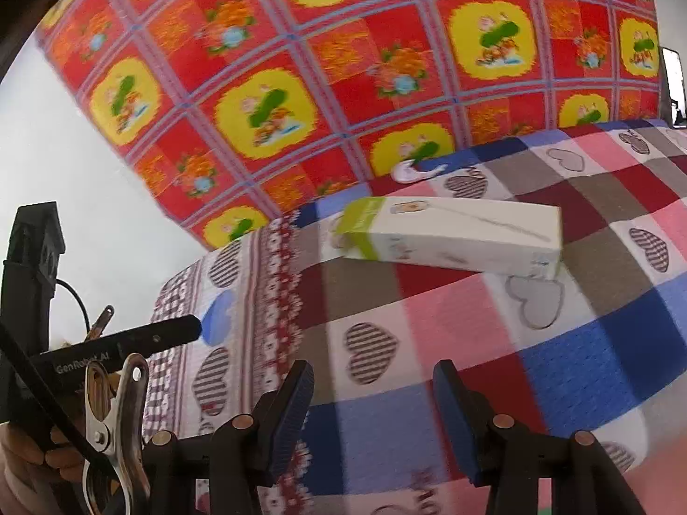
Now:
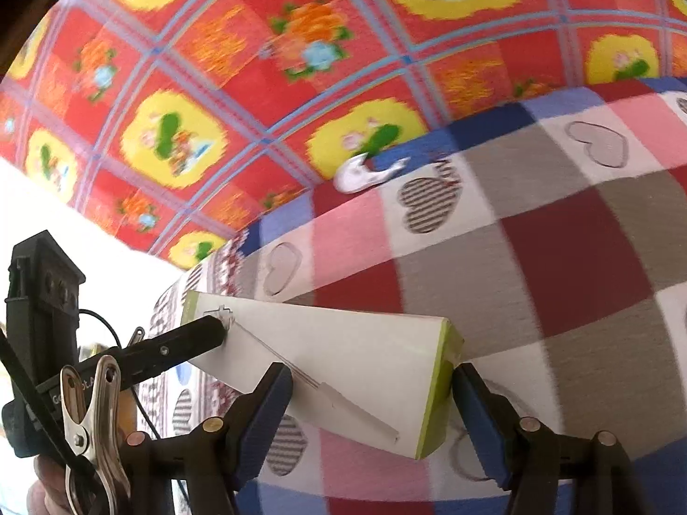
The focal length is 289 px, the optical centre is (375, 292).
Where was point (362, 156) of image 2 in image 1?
[410, 161]
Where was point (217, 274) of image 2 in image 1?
[265, 244]
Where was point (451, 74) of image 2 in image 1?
[477, 114]
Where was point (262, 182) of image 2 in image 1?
[325, 170]
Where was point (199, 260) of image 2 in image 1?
[233, 238]
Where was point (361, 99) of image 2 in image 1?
[419, 121]
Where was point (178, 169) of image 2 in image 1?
[260, 139]
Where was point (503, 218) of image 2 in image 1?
[517, 195]
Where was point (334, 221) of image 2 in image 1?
hidden
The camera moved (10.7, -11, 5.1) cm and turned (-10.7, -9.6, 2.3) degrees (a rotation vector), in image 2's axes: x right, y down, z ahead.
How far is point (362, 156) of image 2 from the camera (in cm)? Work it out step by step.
In image 1: (410, 161)
Lens distortion: too large to triangulate
Depth ~ 25.1 cm
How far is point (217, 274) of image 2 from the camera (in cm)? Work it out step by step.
In image 1: (265, 244)
Lens distortion: too large to triangulate
Depth ~ 32.6 cm
